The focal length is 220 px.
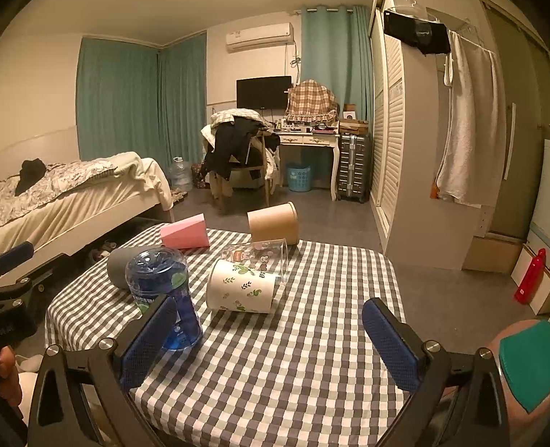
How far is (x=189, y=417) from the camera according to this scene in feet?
0.46

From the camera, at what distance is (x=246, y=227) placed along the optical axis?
1.75m

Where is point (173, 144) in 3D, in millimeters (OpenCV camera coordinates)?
(-1668, -1333, 3272)

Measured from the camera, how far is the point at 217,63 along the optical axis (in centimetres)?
251.8

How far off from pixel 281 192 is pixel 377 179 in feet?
3.61

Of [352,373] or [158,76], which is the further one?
[158,76]

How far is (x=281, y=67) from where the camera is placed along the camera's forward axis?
91.05 inches

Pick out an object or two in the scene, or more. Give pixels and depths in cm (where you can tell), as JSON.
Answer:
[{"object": "red bottle", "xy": [531, 276]}, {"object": "small table", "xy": [307, 370], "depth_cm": 20.1}, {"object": "white leaf-patterned cup", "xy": [240, 290], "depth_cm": 25.8}, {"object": "clear glass", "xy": [260, 257]}]

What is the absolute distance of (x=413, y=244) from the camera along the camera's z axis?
1151 mm

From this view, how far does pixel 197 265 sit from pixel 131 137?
3.28 meters

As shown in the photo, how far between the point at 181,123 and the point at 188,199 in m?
1.57

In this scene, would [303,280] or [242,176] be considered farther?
[242,176]

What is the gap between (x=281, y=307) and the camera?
11.63 inches

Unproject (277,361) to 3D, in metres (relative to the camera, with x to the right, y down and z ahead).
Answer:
(0.003, 0.152, 0.214)

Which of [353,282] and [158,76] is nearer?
[353,282]

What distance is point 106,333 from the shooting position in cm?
21.3

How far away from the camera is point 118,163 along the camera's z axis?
115.3 cm

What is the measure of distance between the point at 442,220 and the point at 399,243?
0.31 meters
